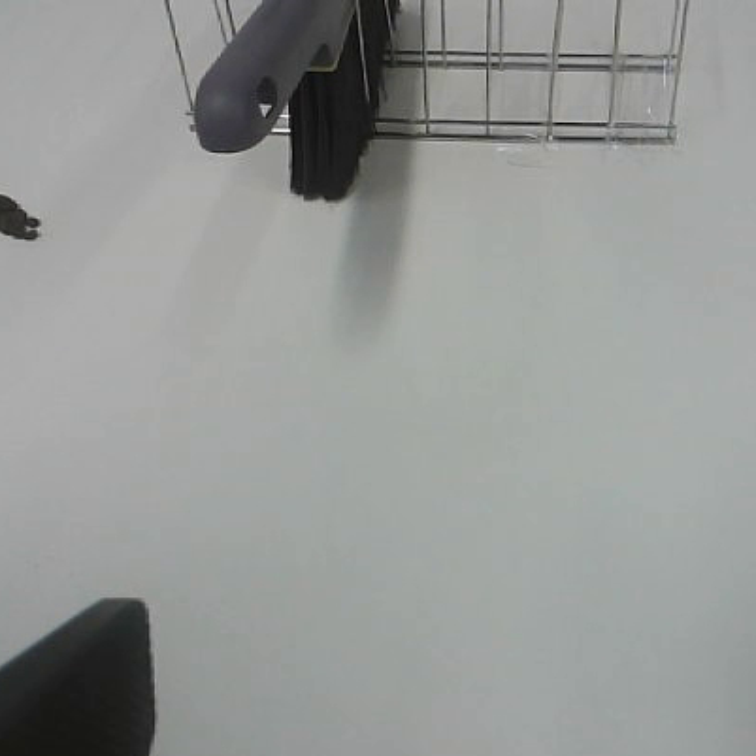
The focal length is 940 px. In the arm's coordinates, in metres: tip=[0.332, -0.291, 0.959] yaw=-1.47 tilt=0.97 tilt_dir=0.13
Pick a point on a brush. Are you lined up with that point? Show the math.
Brush: at (296, 65)
Going straight down, the gripper lands: below the image
Offset right in the image ≈ -0.076 m
Offset up in the image ≈ 0.335 m
Image right, in the arm's axes = (cos(yaw), sin(yaw)) = (cos(-1.47), sin(-1.47)) = (0.101, -0.995)
Image up, in the arm's axes = (-sin(yaw), cos(yaw)) = (0.995, 0.101)
Move = offset right × image right + offset up × image up = -0.076 × (0.101, -0.995) + 0.335 × (0.995, 0.101) = (0.326, 0.109) m
Target = tip + move = (0.332, -0.291) + (0.326, 0.109) = (0.658, -0.182) m
Length of the move = √(0.326² + 0.109²) = 0.344 m
Lined up (within 0.02 m)? 0.344 ≥ 0.02, so no
